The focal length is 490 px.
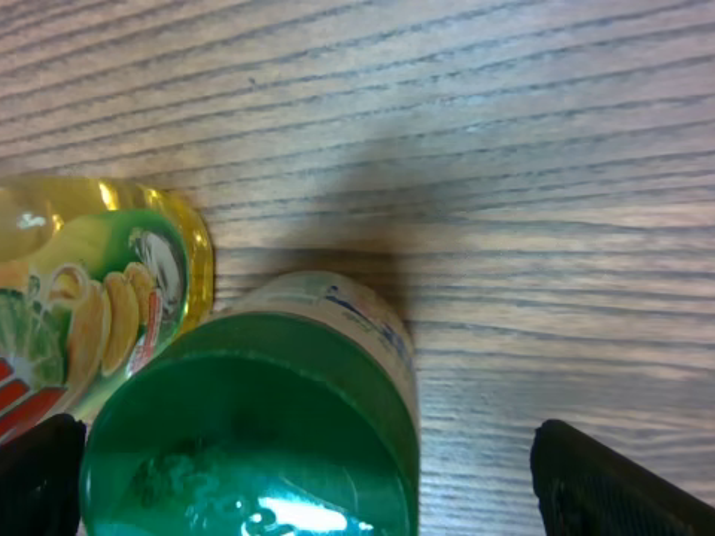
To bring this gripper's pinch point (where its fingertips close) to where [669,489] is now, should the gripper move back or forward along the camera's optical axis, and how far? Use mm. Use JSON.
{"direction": "back", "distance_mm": 26}

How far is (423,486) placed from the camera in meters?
0.174

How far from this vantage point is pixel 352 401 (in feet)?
0.264

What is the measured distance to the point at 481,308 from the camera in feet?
0.532

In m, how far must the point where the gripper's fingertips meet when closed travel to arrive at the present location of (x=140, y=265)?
0.066

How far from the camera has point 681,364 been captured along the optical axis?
15.9cm

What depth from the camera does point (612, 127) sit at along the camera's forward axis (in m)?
0.150

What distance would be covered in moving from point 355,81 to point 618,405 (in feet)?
0.444

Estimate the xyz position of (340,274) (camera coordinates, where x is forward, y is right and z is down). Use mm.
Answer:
(162, -6, 2)

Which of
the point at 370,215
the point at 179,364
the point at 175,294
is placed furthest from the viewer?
the point at 370,215

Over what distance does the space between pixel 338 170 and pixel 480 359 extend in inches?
3.10

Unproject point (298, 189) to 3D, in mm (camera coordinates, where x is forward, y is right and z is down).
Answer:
(162, -20, -26)

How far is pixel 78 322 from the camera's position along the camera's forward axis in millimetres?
97

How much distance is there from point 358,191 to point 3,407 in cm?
11.3

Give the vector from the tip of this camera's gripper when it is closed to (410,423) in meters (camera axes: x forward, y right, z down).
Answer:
(0.005, 0.018, -0.003)

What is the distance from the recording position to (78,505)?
8.7cm

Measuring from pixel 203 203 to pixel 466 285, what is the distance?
9.4cm

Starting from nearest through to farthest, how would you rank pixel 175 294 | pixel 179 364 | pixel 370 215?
1. pixel 179 364
2. pixel 175 294
3. pixel 370 215

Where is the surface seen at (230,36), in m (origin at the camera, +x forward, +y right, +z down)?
(0.156, -0.042, -0.077)

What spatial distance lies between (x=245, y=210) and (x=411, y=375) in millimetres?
78

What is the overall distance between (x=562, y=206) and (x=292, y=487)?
12.0 cm

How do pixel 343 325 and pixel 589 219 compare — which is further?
pixel 589 219

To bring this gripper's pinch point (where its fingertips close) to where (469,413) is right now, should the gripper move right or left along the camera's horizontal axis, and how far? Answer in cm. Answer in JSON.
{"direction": "right", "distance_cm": 4.5}

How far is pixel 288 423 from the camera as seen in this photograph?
0.262ft

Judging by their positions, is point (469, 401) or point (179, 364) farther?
point (469, 401)

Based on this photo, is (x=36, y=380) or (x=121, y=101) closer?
(x=36, y=380)

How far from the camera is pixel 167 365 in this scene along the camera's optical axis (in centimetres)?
8.1
